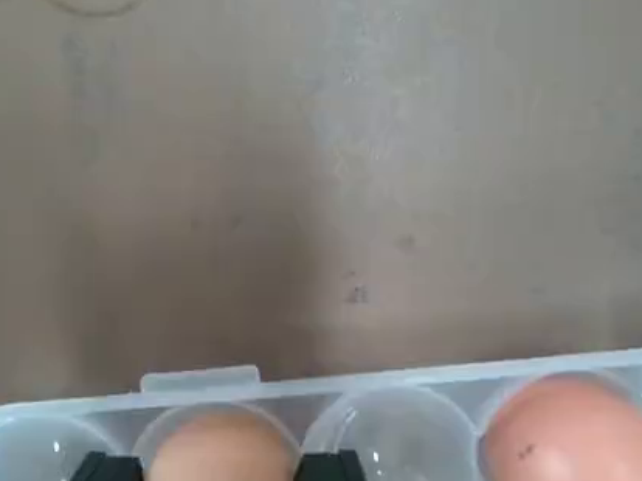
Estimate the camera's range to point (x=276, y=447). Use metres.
It's 0.129 metres away.
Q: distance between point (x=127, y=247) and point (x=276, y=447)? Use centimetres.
That's roughly 8.0 centimetres.
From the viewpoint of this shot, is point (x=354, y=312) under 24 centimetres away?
Yes
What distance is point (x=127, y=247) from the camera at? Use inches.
The depth is 6.9 inches.
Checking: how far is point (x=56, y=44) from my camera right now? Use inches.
Around 6.7 inches.
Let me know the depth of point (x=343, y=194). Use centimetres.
Point (x=343, y=194) sits about 18.0 centimetres away.
